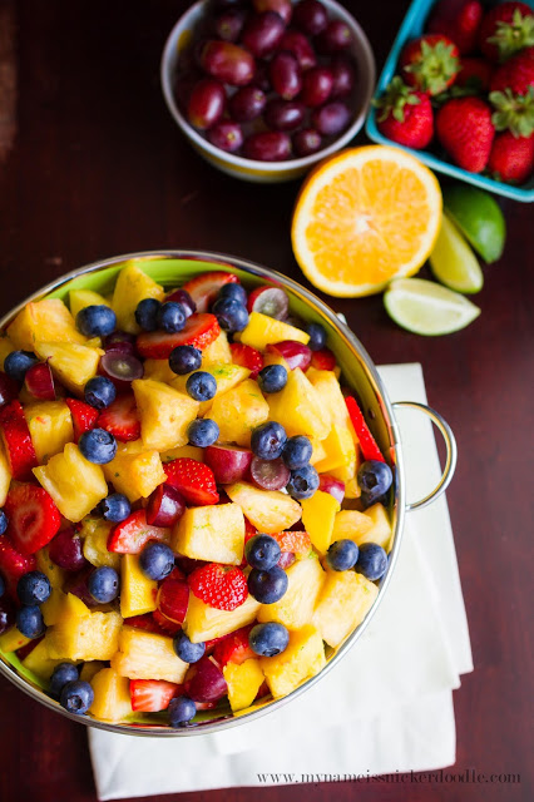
What would you say the width of the blueberry seen at column 374, row 480 is (millimetres)?
14 mm

Is the pineapple chunk seen at column 73, row 483 more than 40 mm wide, edge to edge?
nope

What is the real-world size of the lime wedge seen at column 428, row 307 at its longest (millimetres)?
46 mm

check: width of the whole strawberry seen at column 466, row 132 < 15 mm?
nope

